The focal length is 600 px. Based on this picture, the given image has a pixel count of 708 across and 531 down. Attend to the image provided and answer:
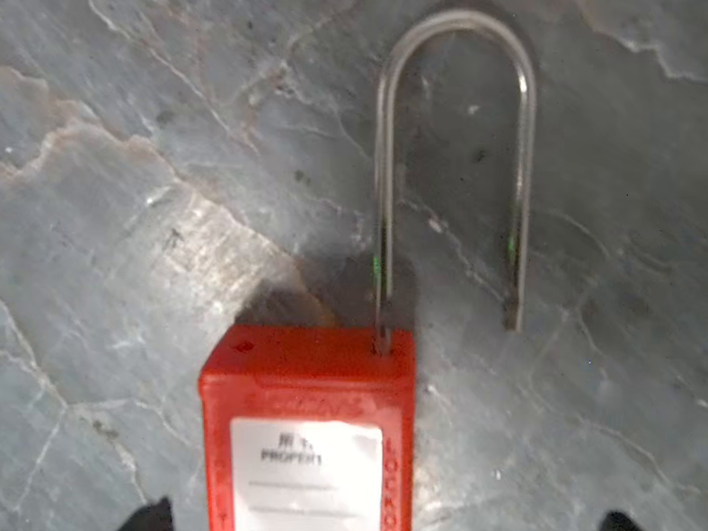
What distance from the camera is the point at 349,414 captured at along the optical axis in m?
0.112

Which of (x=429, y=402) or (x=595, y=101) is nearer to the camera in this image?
(x=595, y=101)

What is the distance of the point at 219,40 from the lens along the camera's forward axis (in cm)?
11.1

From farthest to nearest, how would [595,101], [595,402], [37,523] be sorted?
[37,523] → [595,402] → [595,101]

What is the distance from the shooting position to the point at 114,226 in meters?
0.126

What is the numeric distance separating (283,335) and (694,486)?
93 millimetres

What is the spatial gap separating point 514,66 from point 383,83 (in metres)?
0.024

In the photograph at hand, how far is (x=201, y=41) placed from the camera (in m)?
0.111

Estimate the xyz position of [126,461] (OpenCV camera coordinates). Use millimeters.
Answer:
(-51, 40, 145)

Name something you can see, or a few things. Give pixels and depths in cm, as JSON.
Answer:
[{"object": "white paper label", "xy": [304, 498], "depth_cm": 11.9}]

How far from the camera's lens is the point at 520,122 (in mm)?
110

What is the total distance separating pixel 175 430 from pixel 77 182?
0.055m

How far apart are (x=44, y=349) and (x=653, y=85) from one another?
0.134 meters

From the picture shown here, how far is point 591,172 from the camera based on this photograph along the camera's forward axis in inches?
4.41

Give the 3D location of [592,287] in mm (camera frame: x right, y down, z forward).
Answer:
(47, 4, 120)

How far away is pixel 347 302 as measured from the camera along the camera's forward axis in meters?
0.127

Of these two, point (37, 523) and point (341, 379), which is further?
point (37, 523)

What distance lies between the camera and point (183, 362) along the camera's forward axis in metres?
0.135
